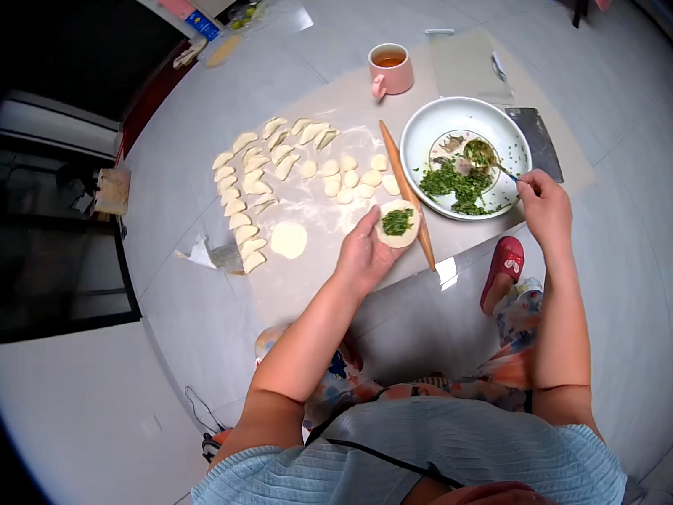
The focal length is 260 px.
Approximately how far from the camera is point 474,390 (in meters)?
0.395

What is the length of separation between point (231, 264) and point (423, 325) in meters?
0.628

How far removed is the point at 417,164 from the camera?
45.6cm

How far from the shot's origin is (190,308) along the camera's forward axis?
42.18 inches

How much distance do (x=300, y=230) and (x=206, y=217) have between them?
29.97 inches

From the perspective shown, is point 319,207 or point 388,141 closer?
point 388,141

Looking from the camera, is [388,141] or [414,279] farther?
[414,279]

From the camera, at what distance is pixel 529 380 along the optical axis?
0.946ft

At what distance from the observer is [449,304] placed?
74.0 cm

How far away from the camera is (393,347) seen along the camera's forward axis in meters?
0.788

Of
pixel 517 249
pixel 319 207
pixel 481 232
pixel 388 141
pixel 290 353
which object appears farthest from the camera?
pixel 517 249

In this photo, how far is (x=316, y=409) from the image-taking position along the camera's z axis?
0.405 meters

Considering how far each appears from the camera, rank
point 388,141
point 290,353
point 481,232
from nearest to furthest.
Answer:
1. point 290,353
2. point 481,232
3. point 388,141

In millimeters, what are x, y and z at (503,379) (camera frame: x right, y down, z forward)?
(287, 224, 346)

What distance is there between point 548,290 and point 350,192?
1.266 feet

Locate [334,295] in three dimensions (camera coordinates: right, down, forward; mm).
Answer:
(-3, 56, 334)

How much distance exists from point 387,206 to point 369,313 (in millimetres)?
501

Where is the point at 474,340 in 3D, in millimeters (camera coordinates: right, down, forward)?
(421, 273, 694)

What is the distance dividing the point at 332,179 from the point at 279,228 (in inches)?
6.09

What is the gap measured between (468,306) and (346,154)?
0.573 metres

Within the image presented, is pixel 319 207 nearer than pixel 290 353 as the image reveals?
No

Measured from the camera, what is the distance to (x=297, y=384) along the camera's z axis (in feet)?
1.069

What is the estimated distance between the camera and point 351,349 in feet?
2.438
